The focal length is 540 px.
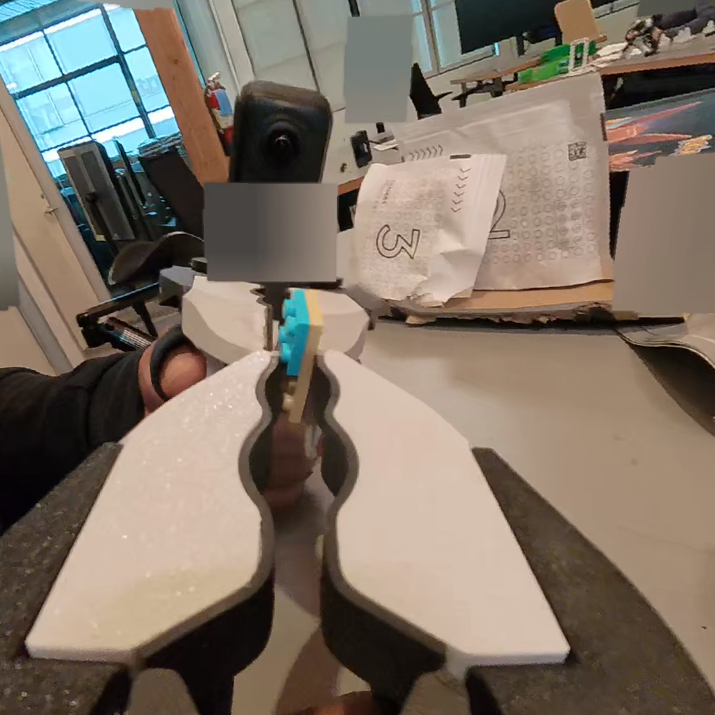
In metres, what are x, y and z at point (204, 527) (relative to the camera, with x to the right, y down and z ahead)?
(-0.022, 0.025, 0.076)

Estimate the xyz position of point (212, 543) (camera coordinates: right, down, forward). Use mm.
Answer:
(-21, 26, 73)

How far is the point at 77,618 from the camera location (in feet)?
0.199

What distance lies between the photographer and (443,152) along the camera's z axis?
0.466m

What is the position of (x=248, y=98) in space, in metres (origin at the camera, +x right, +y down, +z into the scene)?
(-0.049, -0.112, 0.243)

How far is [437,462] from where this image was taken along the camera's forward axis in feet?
0.305

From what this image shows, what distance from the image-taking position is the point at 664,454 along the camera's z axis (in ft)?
0.872

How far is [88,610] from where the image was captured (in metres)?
0.062

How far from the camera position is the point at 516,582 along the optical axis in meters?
0.073

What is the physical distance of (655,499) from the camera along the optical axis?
0.793ft

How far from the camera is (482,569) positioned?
2.92 inches

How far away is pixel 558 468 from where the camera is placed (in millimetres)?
272
